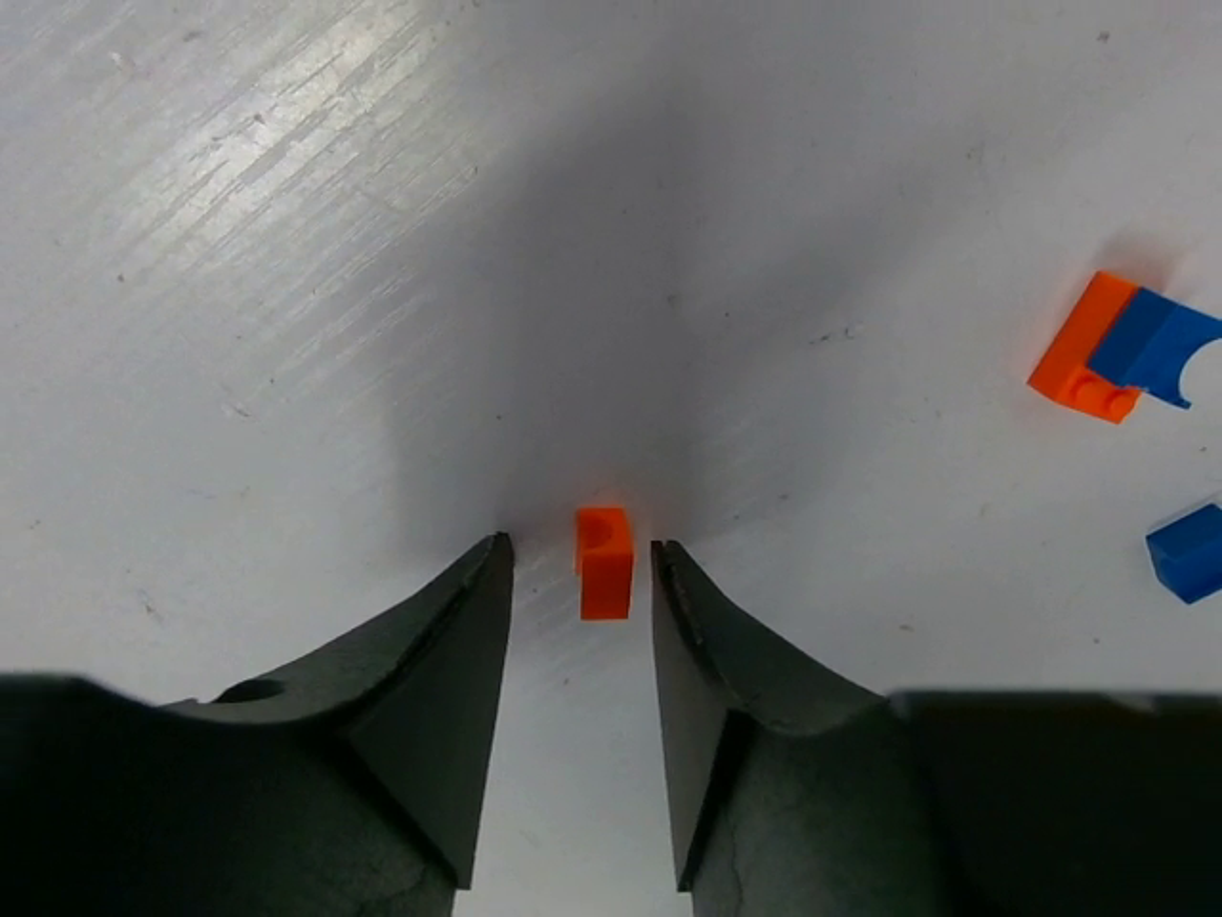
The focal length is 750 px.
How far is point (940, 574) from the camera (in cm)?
16.6
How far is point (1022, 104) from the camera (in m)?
0.119
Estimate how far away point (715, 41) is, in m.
0.110
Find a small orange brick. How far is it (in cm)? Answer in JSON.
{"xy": [604, 560], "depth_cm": 13.7}
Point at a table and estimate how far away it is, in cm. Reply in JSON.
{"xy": [287, 230], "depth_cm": 11.7}
